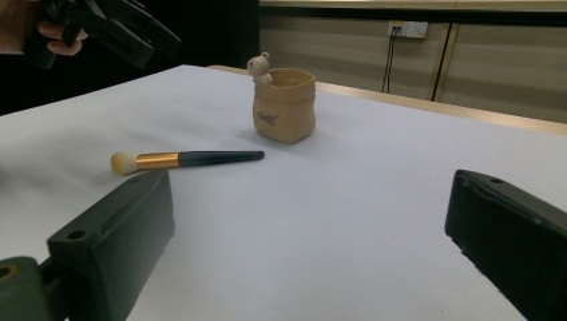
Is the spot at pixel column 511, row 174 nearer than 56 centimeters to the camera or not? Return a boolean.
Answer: True
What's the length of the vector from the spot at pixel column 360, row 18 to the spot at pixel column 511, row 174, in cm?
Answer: 98.9
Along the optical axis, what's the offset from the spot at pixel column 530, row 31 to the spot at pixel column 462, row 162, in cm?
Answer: -82.9
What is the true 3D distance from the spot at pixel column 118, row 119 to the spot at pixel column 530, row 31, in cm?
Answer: 149.8
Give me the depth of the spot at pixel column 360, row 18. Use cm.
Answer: 110.9
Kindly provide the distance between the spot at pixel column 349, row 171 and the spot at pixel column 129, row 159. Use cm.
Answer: 24.3
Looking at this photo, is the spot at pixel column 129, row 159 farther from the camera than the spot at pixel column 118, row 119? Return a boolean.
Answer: False
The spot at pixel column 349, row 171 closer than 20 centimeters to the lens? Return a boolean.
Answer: False
